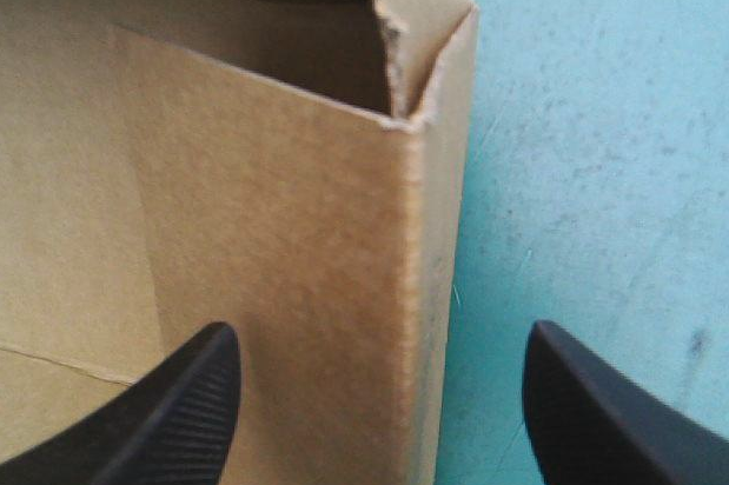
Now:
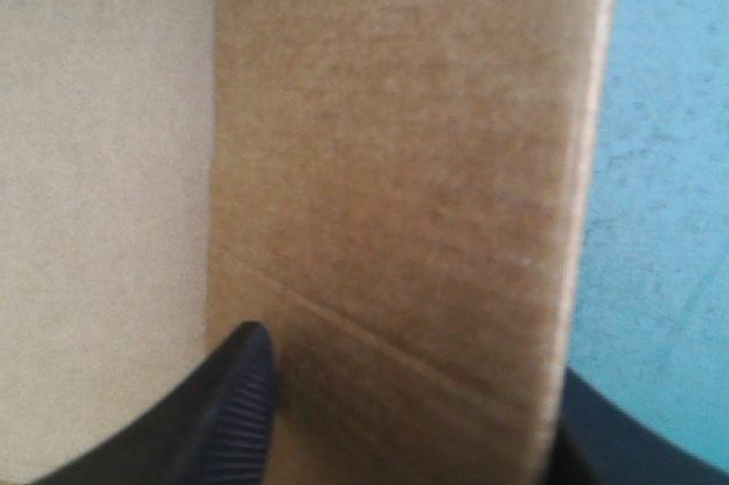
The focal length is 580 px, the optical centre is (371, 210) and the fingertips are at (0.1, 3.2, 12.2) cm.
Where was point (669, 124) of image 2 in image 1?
[618, 147]
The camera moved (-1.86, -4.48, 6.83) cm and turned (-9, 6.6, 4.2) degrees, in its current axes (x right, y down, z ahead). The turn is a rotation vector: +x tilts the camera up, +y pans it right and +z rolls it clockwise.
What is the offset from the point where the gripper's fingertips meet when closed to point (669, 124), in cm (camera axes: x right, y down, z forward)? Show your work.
Same point in image 1: (618, 147)
Lens distortion: small
With the camera's turn undone = (618, 147) rotated by (9, -6.6, -4.2) degrees = (540, 41)
Shift in x = 540 - 669 = -129 px
Pixels from centre = 540 - 371 = 169 px
Depth = (focal length * move right - pixels from centre * move ahead) / shift = (580 * (-1.86) - 169 * 6.83) / (-129) = (-1078.8 - 1154.27) / (-129) = -2233.07 / (-129) = 17.3 cm
Right of the camera = (x - centre x) * depth / focal length = (669 - 371) * 17.3 / 580 = 8.9 cm
Down from the camera = (y - centre y) * depth / focal length = (124 - 210) * 17.3 / 580 = -2.6 cm
From the fingertips = (right, down, depth) - fingertips = (8.9, -2.6, 17.3) - (0.1, 3.2, 12.2) = (8.8, -5.8, 5.1) cm
Would the fingertips close on that exact spot? no
